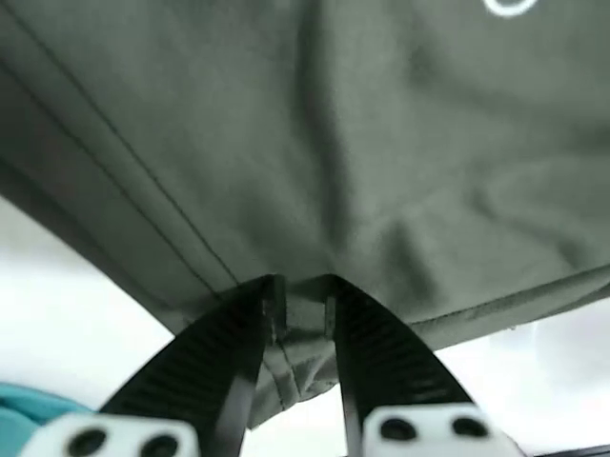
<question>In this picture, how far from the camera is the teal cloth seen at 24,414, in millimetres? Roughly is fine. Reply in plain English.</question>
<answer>About 147 millimetres from the camera.</answer>
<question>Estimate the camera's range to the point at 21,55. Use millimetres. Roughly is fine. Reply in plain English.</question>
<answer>Roughly 86 millimetres from the viewpoint.</answer>
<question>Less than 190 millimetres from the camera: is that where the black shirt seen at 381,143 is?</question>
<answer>yes</answer>
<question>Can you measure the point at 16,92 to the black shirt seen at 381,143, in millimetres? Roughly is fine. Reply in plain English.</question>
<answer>Around 82 millimetres, point to point.</answer>
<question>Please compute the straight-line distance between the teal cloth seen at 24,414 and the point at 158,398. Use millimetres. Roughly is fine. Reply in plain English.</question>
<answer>Approximately 98 millimetres.</answer>
